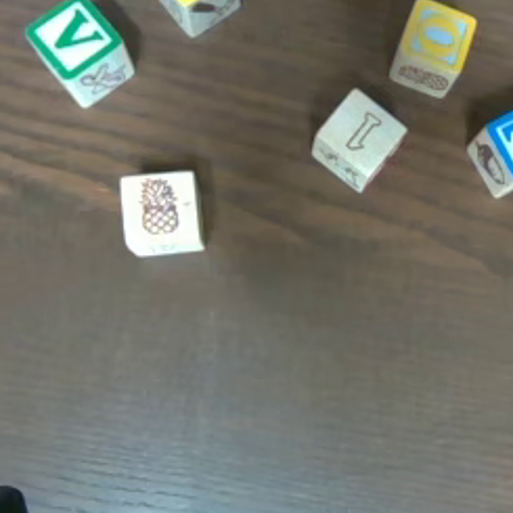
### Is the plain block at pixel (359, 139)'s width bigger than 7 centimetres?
No.

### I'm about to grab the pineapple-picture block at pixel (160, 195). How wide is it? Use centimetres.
I'd say 3.1 centimetres.

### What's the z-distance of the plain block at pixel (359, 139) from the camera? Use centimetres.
29.8 centimetres or so.

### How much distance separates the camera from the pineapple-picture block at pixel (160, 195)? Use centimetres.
Somewhere near 28.3 centimetres.

